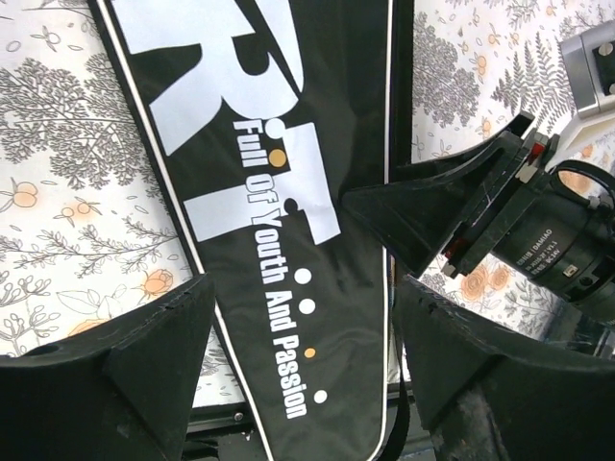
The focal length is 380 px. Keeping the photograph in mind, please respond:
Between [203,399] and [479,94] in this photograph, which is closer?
[203,399]

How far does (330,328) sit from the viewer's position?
28.8 cm

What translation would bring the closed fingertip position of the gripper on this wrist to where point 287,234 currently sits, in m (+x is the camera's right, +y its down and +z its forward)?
(-0.013, -0.019, 0.110)

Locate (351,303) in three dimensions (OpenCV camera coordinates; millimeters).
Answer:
(33, 53, 289)

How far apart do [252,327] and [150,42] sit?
0.629 feet

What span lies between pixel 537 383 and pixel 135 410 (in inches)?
3.14

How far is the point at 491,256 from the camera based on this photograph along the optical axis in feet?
1.342

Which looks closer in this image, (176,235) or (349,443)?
(176,235)

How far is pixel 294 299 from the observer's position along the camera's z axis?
271 millimetres

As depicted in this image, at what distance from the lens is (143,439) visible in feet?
0.285

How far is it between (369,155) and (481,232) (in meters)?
0.101

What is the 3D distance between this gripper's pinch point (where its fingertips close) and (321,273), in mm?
125

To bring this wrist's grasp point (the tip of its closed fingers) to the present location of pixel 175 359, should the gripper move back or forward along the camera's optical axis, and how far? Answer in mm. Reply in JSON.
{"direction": "back", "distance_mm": 43}

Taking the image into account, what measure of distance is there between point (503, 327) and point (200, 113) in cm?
20.3

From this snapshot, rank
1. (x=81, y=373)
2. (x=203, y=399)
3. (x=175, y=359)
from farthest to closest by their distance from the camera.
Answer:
1. (x=203, y=399)
2. (x=175, y=359)
3. (x=81, y=373)

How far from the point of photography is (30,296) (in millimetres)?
227

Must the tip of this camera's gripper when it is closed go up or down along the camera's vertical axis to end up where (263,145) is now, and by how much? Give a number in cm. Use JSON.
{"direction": "up", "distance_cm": 7.7}

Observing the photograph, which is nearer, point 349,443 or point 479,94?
point 349,443

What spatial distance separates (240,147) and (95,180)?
0.092 metres

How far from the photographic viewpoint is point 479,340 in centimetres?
8.3

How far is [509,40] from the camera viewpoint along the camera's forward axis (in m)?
0.362

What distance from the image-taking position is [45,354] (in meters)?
0.070

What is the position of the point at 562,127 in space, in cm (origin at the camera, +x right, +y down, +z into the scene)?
(28.9, -12.2, 42.2)

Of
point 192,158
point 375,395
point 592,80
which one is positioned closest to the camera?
point 592,80

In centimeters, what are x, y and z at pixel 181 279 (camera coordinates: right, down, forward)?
(-9.1, 3.2, 26.6)

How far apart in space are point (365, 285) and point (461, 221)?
0.311 feet

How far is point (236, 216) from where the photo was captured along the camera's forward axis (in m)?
0.246
